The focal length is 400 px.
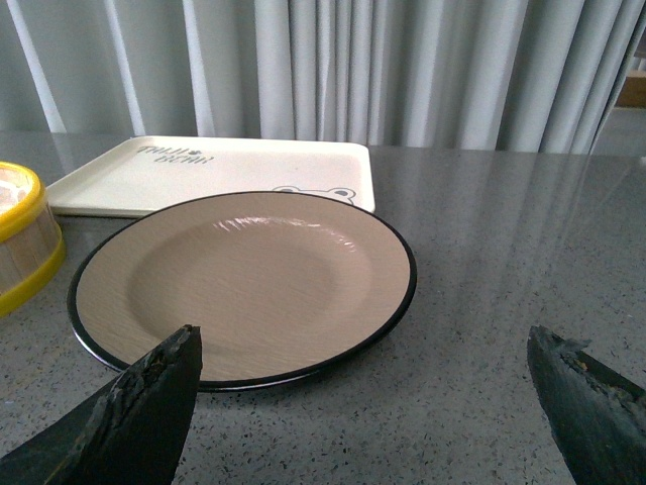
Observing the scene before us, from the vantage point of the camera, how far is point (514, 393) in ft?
0.79

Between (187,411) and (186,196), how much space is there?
0.43 metres

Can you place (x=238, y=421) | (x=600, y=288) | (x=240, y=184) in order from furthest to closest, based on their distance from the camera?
(x=240, y=184)
(x=600, y=288)
(x=238, y=421)

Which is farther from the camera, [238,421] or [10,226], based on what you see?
[10,226]

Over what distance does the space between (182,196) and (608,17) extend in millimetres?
626

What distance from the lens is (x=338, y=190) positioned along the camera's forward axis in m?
0.51

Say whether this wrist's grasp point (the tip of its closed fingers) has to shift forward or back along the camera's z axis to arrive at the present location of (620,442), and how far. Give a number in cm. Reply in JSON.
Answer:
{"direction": "back", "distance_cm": 2.9}

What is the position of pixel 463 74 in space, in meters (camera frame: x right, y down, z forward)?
(0.234, -0.288, 0.665)

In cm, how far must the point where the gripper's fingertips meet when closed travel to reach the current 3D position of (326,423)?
14.3

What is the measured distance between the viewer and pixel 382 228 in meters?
0.32

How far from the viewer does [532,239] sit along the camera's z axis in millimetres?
413

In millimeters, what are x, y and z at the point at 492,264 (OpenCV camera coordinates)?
(156, 15, 371)

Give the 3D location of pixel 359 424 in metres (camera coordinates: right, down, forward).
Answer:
(0.020, 0.098, 0.222)

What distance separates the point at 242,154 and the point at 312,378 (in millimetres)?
457

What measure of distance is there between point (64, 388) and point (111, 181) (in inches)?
14.20

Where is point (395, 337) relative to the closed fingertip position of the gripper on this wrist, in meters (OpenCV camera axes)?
(0.043, 0.041, 0.182)

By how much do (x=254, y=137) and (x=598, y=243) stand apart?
56.2cm

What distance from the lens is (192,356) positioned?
9.2cm

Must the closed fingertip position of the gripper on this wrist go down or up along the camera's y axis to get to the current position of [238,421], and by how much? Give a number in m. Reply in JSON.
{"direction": "down", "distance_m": 0.074}

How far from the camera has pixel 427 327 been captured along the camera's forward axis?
29.2 cm

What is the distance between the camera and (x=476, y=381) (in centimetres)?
24.9

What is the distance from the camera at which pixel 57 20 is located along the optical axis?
2.105 ft

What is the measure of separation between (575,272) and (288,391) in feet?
0.93

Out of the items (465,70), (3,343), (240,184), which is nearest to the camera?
(3,343)

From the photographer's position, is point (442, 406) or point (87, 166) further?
point (87, 166)

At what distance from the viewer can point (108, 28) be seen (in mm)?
639

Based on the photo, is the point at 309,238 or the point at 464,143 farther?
the point at 464,143
